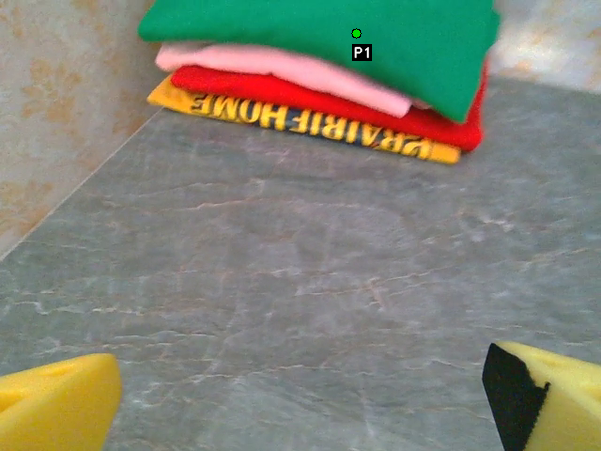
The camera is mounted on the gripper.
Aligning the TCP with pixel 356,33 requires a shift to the right.
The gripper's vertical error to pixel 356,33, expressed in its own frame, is 82 millimetres up.
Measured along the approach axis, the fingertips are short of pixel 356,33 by 240 millimetres.
